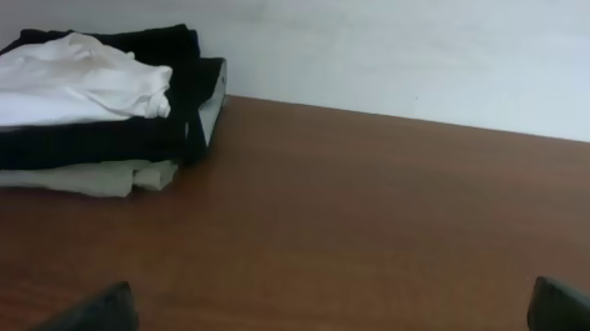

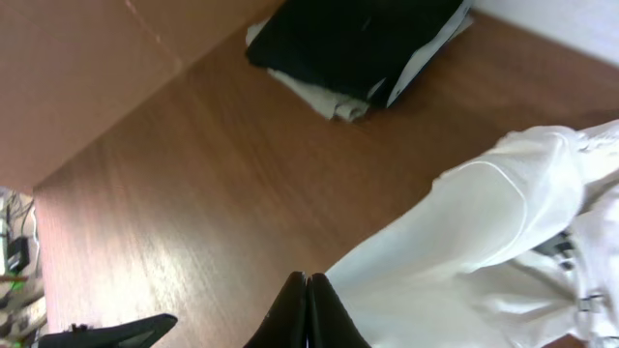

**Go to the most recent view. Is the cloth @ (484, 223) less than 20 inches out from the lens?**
Yes.

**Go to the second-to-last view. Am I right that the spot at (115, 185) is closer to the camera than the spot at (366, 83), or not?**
Yes.

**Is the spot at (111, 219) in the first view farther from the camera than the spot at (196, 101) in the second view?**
No.

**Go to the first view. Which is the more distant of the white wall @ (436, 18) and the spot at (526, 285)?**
The white wall @ (436, 18).

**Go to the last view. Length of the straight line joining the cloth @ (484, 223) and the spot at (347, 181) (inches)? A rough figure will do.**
7 inches.

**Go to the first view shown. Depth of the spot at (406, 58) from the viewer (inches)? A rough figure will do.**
22 inches.

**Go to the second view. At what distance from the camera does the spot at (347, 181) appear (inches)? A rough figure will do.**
16 inches.

